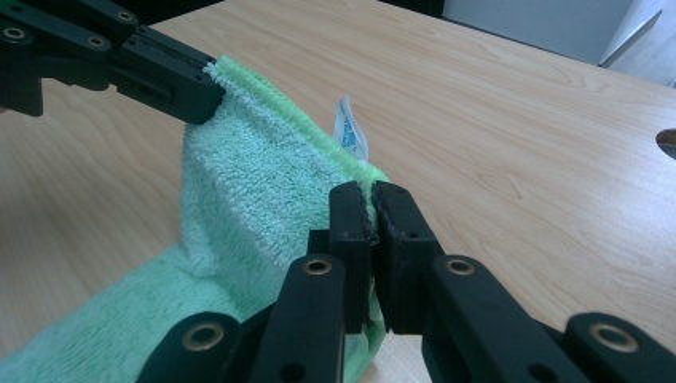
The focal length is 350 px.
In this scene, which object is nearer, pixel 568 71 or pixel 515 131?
pixel 515 131

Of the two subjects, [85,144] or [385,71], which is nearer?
[85,144]

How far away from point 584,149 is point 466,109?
93mm

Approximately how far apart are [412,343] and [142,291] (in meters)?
0.145

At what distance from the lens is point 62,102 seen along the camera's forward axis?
330mm

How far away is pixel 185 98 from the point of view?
0.136 m

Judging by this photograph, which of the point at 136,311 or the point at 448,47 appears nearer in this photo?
the point at 136,311

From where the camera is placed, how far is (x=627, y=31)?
1484 mm

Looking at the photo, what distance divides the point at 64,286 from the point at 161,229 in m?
0.059

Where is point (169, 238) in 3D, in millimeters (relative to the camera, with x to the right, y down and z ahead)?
(-105, 30, 217)

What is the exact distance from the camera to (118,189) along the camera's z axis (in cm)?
24.8

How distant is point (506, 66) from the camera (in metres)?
0.348

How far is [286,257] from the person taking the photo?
0.099m

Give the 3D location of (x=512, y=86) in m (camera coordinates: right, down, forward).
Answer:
(0.163, -0.097, 0.322)

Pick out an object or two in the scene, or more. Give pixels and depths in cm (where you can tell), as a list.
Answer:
- towel (255, 200): 11.4 cm
- small white label (348, 128)

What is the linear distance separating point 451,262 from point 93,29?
16.3 cm

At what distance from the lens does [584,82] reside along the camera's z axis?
32.4 centimetres

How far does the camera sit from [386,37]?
40.0cm
